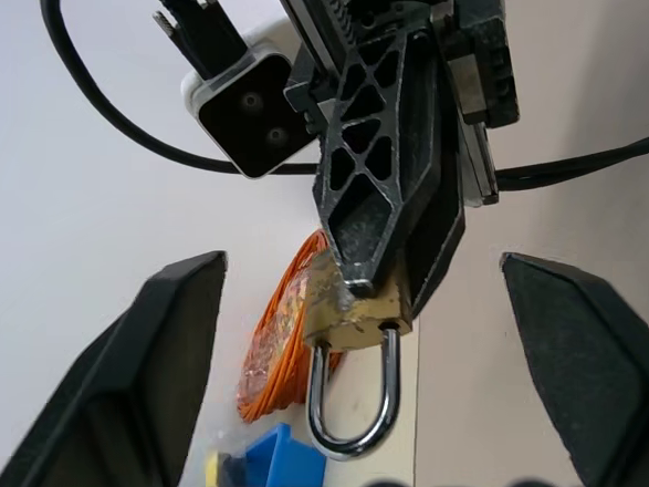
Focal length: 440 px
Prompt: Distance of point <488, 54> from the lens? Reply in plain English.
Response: Point <488, 54> lies at roughly 10.6 cm from the camera.

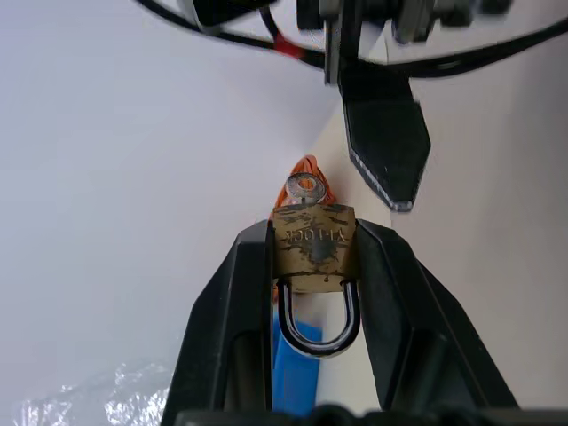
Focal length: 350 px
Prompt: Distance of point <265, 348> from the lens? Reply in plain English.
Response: Point <265, 348> lies at roughly 6.3 cm from the camera.

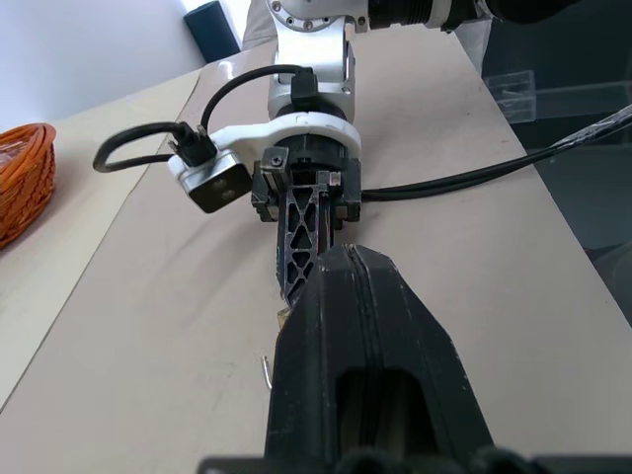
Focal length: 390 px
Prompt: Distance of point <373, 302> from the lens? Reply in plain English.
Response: Point <373, 302> lies at roughly 6.9 cm from the camera.

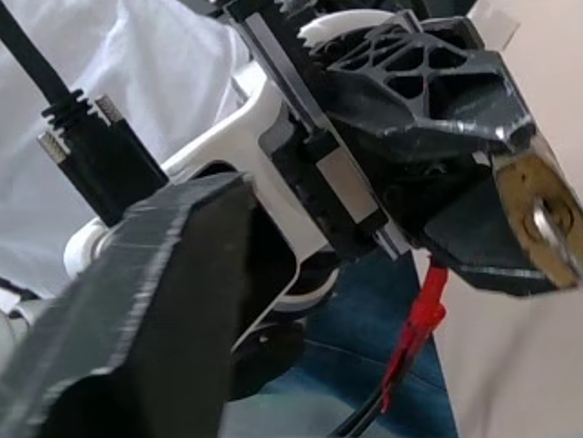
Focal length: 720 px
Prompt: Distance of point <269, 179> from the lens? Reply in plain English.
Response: Point <269, 179> lies at roughly 18.3 cm from the camera.

